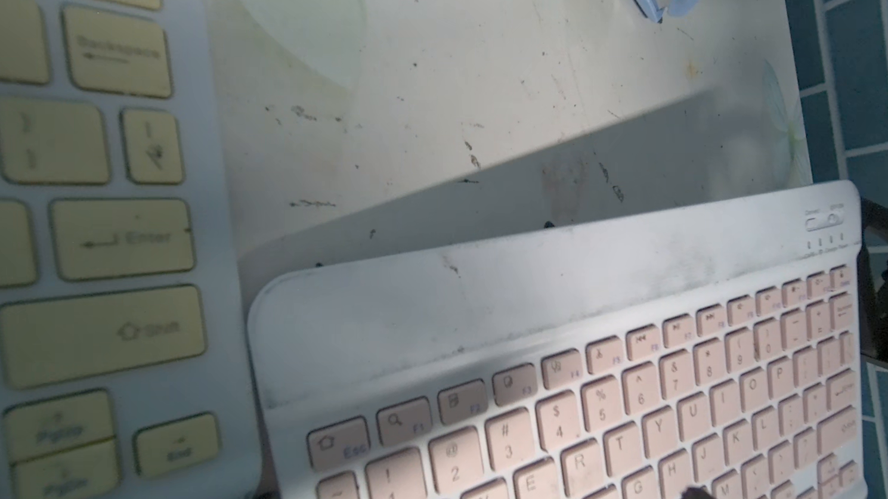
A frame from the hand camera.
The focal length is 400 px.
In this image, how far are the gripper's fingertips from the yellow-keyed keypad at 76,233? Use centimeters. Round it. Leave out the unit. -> 10
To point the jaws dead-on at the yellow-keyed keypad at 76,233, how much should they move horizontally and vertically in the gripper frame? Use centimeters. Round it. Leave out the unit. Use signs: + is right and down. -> [-7, -6]
